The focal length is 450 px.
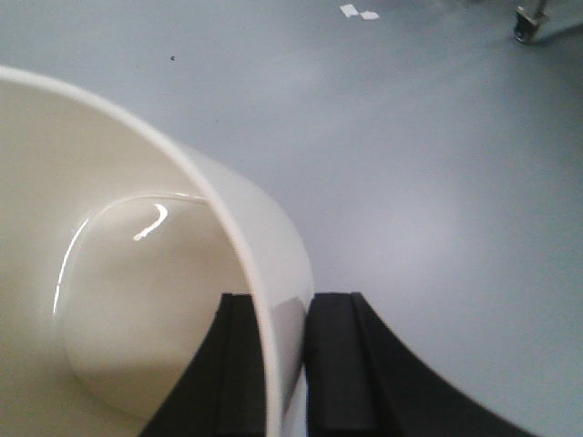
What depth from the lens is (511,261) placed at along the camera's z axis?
1151 mm

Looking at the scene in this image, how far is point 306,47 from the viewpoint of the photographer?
173.9 cm

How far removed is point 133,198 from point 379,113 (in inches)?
55.13

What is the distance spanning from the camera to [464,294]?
1.116 m

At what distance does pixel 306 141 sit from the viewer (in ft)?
4.810

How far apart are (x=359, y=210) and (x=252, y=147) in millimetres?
428

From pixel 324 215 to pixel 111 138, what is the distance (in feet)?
3.804

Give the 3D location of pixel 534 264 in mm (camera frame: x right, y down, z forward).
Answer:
(609, 151, 1139)

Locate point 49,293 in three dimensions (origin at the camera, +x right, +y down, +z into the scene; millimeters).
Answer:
(-94, 35, 178)

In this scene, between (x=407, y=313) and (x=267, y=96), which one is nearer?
(x=407, y=313)

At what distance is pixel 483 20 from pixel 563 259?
3.288 ft

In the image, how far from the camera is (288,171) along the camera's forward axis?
4.607 feet

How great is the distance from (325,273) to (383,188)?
31.9 cm

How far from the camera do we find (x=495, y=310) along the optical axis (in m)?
1.086

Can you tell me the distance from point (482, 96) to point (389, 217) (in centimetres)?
56.5

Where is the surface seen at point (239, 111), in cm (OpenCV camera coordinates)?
(-18.2, -32.6, 158.3)

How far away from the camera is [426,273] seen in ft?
3.799

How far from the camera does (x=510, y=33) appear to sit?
5.386ft

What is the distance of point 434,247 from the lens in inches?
47.19

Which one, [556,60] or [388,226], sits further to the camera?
[556,60]

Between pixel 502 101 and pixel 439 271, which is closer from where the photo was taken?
pixel 439 271
